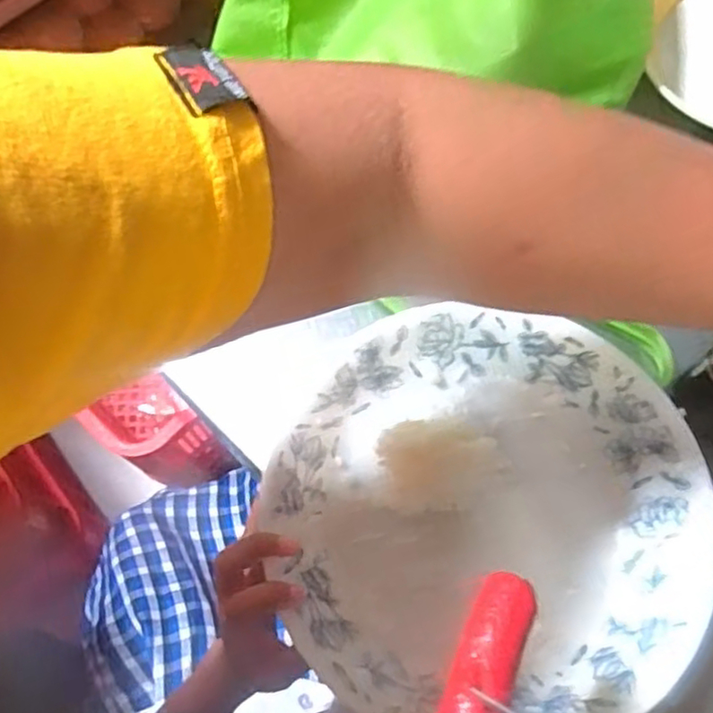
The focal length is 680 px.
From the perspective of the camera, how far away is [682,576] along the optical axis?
314 mm

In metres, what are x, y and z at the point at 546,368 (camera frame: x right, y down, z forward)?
(0.101, 0.007, 0.362)

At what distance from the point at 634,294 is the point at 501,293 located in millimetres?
44

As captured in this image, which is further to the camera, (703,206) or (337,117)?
(703,206)

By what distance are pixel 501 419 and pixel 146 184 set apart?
264mm

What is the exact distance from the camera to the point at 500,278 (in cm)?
22.8

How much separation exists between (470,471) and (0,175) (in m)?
0.256

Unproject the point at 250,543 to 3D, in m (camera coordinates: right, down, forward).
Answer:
(-0.050, 0.088, 0.314)

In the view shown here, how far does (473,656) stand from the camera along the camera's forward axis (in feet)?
0.709

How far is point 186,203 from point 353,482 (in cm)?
22.8

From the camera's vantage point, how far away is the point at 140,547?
0.634 m

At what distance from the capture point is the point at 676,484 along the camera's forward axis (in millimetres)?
329

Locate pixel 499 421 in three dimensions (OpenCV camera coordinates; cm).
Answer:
(7.9, 3.6, 37.2)

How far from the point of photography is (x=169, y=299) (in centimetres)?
16.7

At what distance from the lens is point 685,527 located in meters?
0.321

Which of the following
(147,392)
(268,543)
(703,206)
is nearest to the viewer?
(703,206)

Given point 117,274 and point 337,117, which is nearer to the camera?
point 117,274

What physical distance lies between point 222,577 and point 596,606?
0.593 feet

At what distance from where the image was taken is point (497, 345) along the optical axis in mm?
366

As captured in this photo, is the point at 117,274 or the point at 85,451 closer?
the point at 117,274

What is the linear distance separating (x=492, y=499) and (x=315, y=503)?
0.305ft

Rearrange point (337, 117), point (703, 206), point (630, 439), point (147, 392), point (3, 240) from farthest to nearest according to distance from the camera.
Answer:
point (147, 392)
point (630, 439)
point (703, 206)
point (337, 117)
point (3, 240)

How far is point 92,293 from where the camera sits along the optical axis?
0.152m
